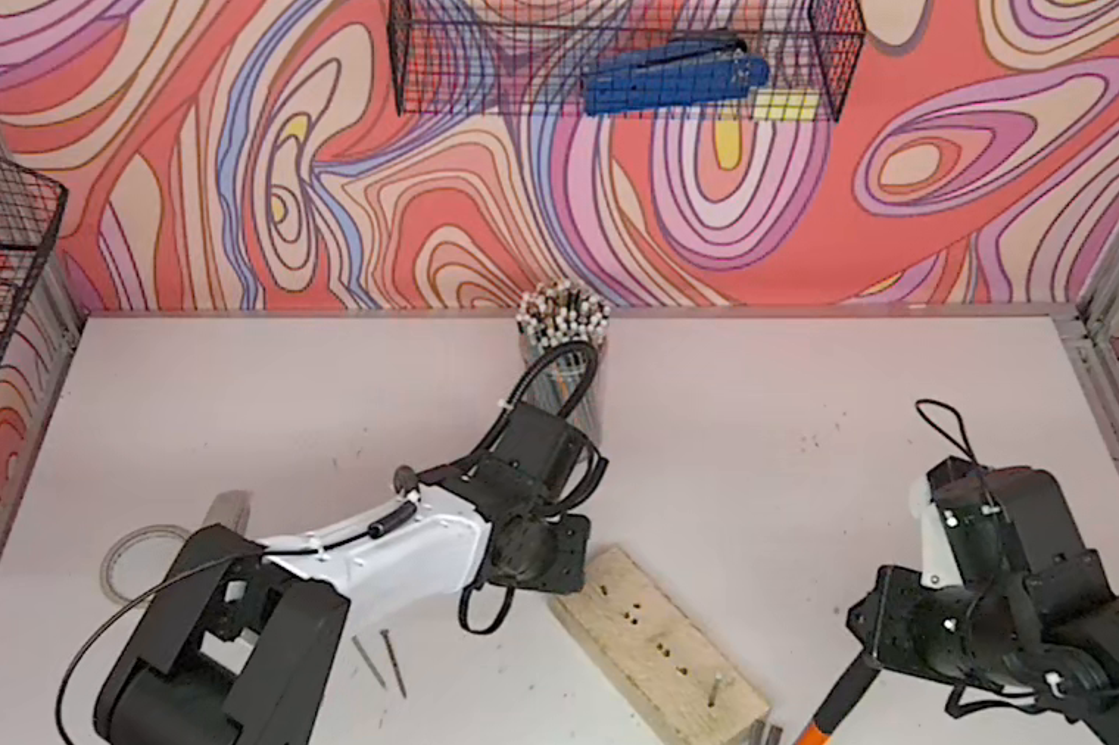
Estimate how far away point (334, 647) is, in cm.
54.3
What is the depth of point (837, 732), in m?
0.80
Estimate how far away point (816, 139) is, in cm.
110.8
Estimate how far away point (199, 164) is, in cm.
111.2
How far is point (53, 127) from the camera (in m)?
1.06
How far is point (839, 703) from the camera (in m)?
0.79
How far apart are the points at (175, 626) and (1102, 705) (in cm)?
46.2
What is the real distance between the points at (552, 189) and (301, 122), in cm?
26.7
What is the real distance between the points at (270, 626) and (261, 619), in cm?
4.3
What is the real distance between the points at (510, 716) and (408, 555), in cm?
36.1
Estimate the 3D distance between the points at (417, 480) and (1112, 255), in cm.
90.7
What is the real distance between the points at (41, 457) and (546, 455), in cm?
60.3
